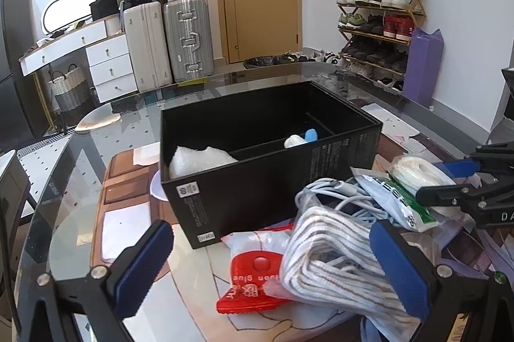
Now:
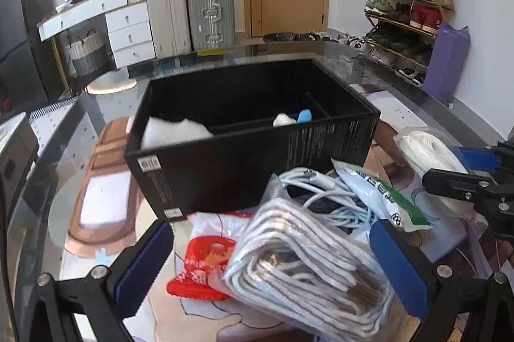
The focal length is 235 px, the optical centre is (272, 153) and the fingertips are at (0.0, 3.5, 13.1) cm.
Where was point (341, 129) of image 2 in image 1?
[353, 142]
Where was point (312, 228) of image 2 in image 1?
[349, 226]
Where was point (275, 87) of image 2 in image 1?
[280, 110]
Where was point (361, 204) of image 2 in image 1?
[379, 204]
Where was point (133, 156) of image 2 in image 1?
[170, 183]
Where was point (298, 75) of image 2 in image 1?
[299, 97]
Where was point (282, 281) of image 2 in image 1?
[335, 274]
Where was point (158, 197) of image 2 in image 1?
[193, 222]
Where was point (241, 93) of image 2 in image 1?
[249, 119]
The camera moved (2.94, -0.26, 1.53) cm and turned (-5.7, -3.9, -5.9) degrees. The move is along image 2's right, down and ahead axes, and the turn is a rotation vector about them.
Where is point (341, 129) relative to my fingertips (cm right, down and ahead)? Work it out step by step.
In image 1: (353, 142)
Lens distortion: small
Without the rotation = (353, 142) rotated by (5.7, 3.9, 5.9) degrees = (374, 127)
Parallax in x = 374 - 341 = 33 px
Pixels from centre = 374 - 272 = 102 px
Depth = (focal length · move right - pixels from centre · move ahead) / parallax = (235 · 2.94 - 102 · 1.53) / 33 = (690.9 - 156.06) / 33 = 534.84 / 33 = 16.2 cm
Right of the camera ≈ 4.9 cm
Down from the camera ≈ -1.7 cm
From the fingertips = (right, down, depth) - fingertips = (4.9, -1.7, 16.2) - (0.0, 3.5, 13.1) = (4.9, -5.2, 3.1) cm
If I closed now, would that point be between the fingertips? no
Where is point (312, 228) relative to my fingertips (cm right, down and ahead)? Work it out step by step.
In image 1: (349, 226)
Lens distortion: too large to triangulate
Depth ≈ 11.2 cm
Right of the camera ≈ 2.0 cm
Down from the camera ≈ 3.7 cm
From the fingertips = (right, down, depth) - fingertips = (2.0, 3.7, 11.2) - (0.0, 3.5, 13.1) = (2.0, 0.2, -1.9) cm
If I closed now, would that point be between the fingertips? yes
